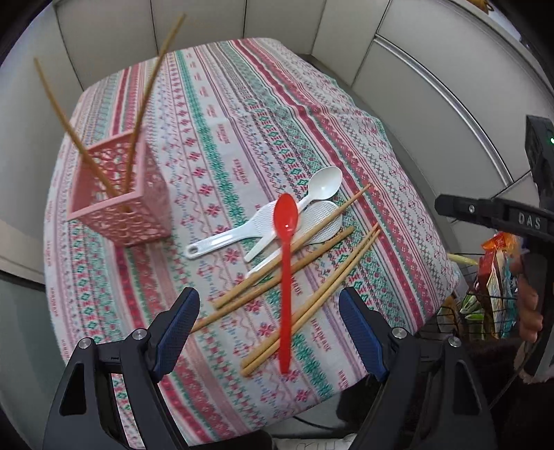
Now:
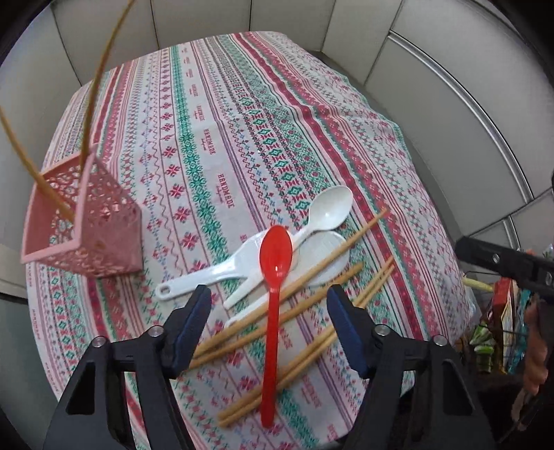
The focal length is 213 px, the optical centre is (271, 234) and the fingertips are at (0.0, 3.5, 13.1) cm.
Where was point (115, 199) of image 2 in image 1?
[151, 174]
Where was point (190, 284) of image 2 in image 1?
[215, 244]
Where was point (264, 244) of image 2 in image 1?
[276, 208]
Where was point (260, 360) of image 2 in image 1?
[276, 306]
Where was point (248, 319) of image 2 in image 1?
[264, 270]
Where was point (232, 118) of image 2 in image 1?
[241, 116]
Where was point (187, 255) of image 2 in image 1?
[212, 222]
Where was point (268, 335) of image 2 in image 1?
[282, 284]
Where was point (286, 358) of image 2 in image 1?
[298, 303]
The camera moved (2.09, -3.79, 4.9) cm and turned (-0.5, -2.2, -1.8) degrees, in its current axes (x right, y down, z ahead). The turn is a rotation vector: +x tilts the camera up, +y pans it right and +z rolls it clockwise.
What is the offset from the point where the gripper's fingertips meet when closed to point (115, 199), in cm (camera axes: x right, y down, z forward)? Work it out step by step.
In image 1: (151, 174)
Lens distortion: too large to triangulate
Estimated depth ≈ 13.8 cm
Right of the camera ≈ -12.7 cm
Down from the camera ≈ -2.8 cm
From the fingertips = (right, down, depth) − fingertips = (-12.7, -2.8, 13.8) − (0.0, 3.5, 13.1) = (-12.7, -6.3, 0.7) cm
Would closing now pinch that exact spot? no
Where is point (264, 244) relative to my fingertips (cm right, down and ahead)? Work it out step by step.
In image 1: (276, 208)
Lens distortion: small
With the camera's turn undone = (276, 208) rotated by (0.5, 2.2, 1.8) degrees = (285, 206)
Parallax in y = 206 − 244 = -38 px
Pixels from centre = 206 − 234 = -28 px
Depth = (focal length × move down − pixels from centre × move ahead) / parallax = (213 × (-3.79) − (-28) × 4.9) / (-38) = (-807.27 − (-137.2)) / (-38) = -670.07 / (-38) = 17.6 cm
Right of the camera = (x − centre x) × depth / focal length = (264 − 271) × 17.6 / 213 = -0.6 cm
Down from the camera = (y − centre y) × depth / focal length = (244 − 234) × 17.6 / 213 = 0.8 cm
From the fingertips = (right, down, depth) − fingertips = (-0.6, 0.8, 17.6) − (0.0, 3.5, 13.1) = (-0.6, -2.7, 4.5) cm
Would closing now pinch that exact spot? no
